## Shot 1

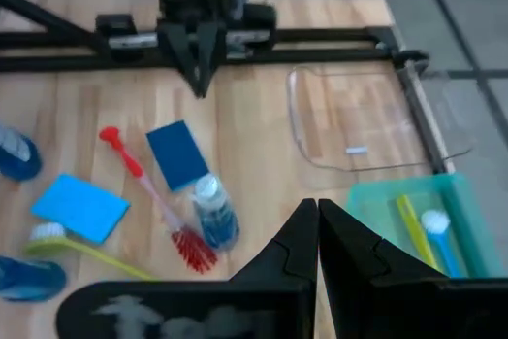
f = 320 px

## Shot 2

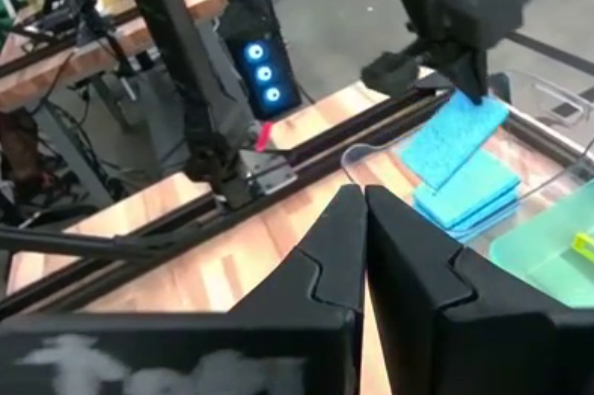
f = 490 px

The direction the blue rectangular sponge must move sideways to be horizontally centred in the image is left.
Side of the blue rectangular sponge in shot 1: left.
